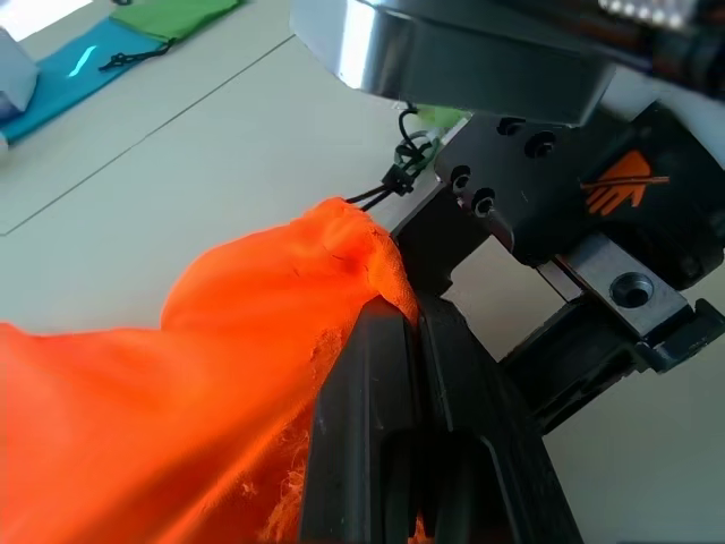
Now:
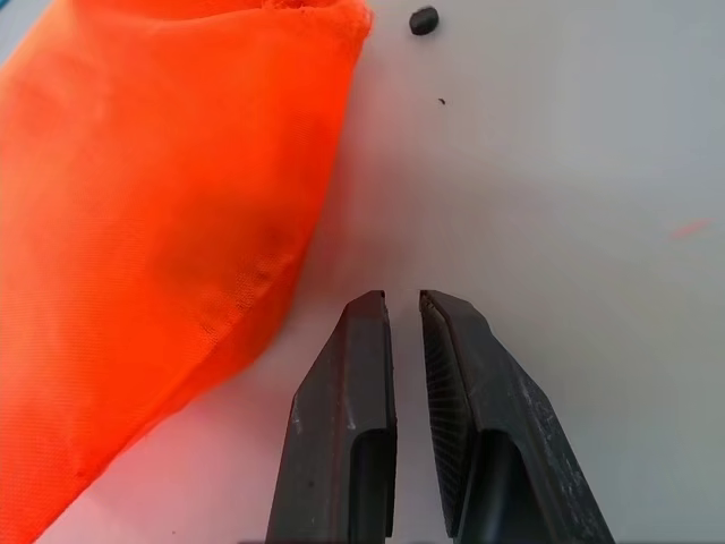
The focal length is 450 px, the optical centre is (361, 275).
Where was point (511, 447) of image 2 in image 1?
on the gripper
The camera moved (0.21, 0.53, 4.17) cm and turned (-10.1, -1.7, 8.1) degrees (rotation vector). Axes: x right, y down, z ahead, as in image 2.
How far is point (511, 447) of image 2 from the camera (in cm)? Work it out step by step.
Match in image 1: it moves with the camera, so can't triangulate
Depth ≈ 6.0 cm
